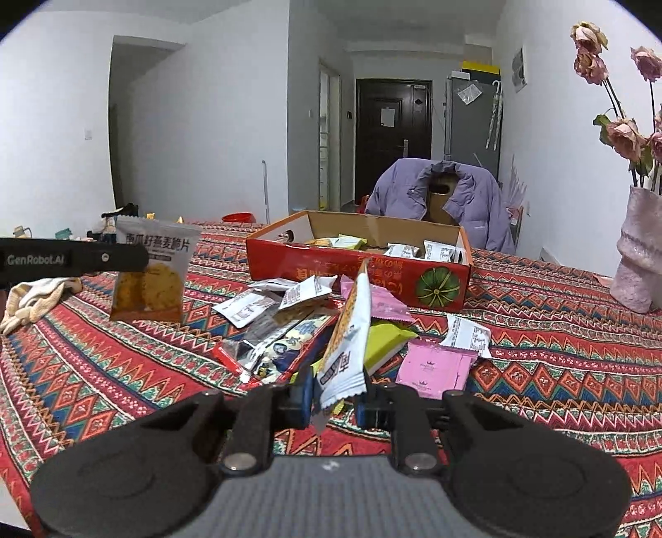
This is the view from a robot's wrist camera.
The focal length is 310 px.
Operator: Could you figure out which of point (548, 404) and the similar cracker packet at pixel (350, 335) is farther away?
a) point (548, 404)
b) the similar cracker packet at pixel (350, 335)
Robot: a
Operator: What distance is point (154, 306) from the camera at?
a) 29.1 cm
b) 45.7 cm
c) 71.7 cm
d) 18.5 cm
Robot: d
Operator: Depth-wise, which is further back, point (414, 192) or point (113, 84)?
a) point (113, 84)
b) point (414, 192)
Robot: a
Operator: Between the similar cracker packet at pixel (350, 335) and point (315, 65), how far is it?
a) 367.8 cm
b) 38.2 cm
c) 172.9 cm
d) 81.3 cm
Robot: a
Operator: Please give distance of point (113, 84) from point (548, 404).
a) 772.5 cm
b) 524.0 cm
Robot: b
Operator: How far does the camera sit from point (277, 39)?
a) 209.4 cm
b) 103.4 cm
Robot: a
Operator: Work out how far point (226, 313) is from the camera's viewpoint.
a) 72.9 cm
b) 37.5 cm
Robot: b
